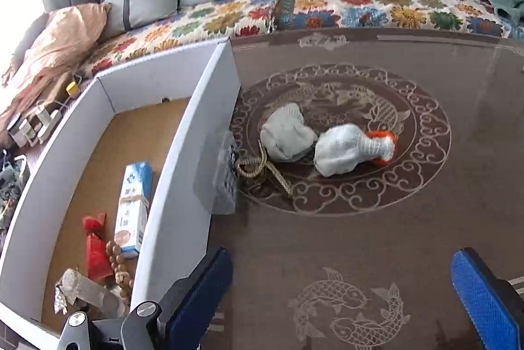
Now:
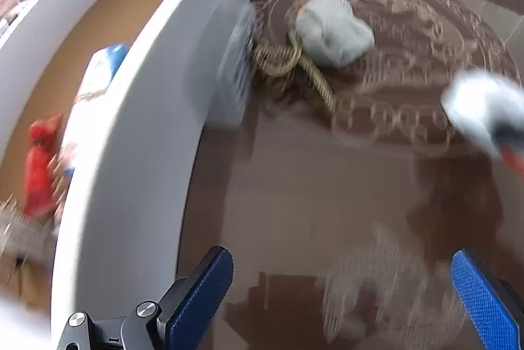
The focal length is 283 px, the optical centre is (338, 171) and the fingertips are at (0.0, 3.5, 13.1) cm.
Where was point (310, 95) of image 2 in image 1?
[278, 186]
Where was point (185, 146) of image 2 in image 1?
[201, 230]
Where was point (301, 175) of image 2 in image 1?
[275, 239]
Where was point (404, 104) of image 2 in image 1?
[343, 182]
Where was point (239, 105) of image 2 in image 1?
[231, 201]
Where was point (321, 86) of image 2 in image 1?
[282, 181]
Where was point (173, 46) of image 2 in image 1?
[184, 170]
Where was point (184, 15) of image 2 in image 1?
[187, 148]
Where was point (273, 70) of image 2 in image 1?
[249, 174]
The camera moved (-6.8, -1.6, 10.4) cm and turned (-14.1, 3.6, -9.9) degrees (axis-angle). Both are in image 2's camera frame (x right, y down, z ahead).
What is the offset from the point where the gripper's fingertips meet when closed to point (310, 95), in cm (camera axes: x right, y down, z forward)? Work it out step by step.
Match in image 1: (278, 186)
Lens distortion: small
Without the rotation = (278, 186) rotated by (14.1, -3.6, 9.9) degrees = (262, 103)
Parallax in x = 262 - 310 = -48 px
Pixels from centre = 262 - 338 = -76 px
Depth = (focal length * move right - pixels from centre * move ahead) / parallax = (283 * (-6.8) - (-76) * 10.4) / (-48) = (-1924.4 - (-790.4)) / (-48) = -1134 / (-48) = 23.6 cm
Right of the camera: about -2.5 cm
Down from the camera: about -6.5 cm
From the fingertips = (right, down, depth) - fingertips = (-2.5, -6.5, 23.6) - (0.0, 3.5, 13.1) = (-2.5, -10.0, 10.5) cm
Between the fingers? no
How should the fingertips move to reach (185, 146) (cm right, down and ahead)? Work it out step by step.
Match in image 1: (201, 230)
Lens distortion: too large to triangulate
Depth: about 17.7 cm
Right of the camera: about -10.7 cm
Down from the camera: about -1.8 cm
From the fingertips = (right, down, depth) - fingertips = (-10.7, -1.8, 17.7) - (0.0, 3.5, 13.1) = (-10.7, -5.3, 4.6) cm
Between the fingers? no
